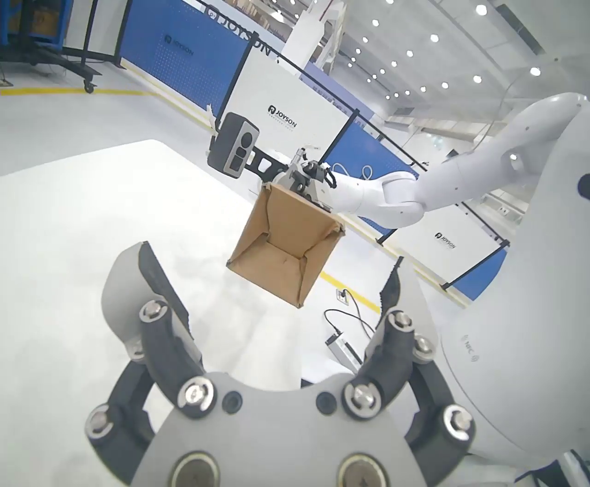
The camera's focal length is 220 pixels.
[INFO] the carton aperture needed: 3.0 inches
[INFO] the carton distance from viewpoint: 8.3 inches
